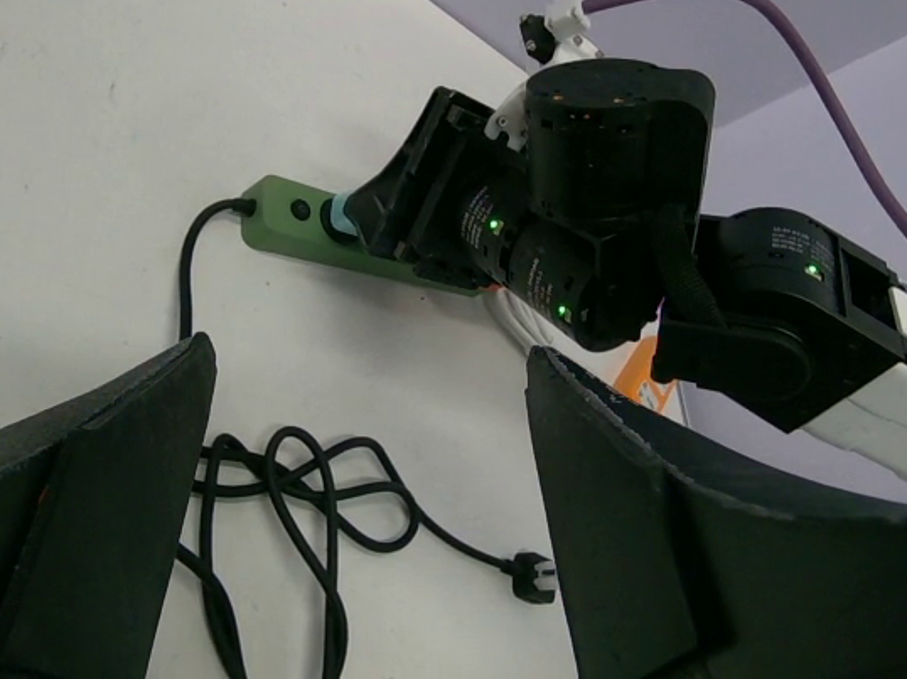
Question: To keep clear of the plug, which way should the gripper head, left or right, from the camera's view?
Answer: left

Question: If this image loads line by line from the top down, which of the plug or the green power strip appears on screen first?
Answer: the green power strip

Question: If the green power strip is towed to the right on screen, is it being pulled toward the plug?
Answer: yes

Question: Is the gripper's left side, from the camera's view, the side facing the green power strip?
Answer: yes

